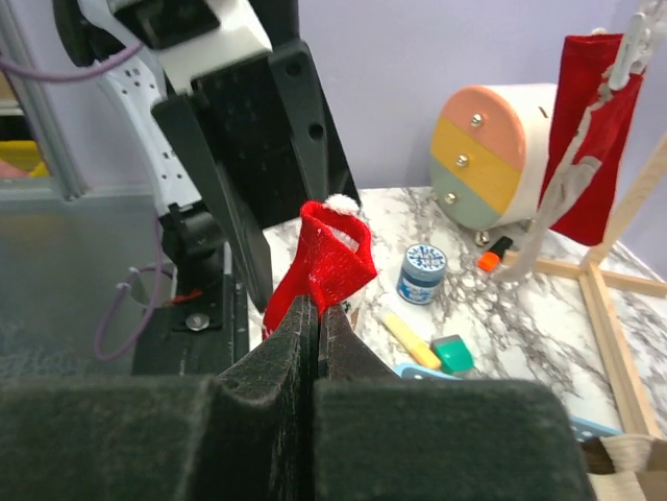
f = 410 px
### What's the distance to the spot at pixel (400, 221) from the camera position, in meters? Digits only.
0.791

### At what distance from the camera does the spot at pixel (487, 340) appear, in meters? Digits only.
0.588

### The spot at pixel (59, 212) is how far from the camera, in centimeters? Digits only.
74.2

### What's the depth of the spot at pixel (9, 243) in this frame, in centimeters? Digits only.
67.1

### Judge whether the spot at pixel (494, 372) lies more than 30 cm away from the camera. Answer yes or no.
Yes

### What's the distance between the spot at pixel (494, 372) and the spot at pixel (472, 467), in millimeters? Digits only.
577

